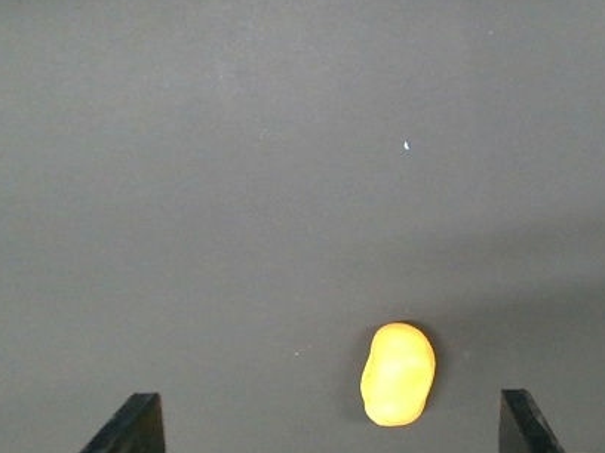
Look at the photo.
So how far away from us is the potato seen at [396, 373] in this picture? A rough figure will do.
Around 49 cm

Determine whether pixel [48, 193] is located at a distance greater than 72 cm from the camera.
Nope

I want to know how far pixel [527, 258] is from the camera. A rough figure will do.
Around 51 cm

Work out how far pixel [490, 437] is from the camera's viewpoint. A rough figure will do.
Around 54 cm

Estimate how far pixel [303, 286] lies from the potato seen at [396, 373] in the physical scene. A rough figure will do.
Around 12 cm

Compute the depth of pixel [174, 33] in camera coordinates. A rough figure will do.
Around 52 cm

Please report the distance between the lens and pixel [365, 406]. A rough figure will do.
Around 55 cm

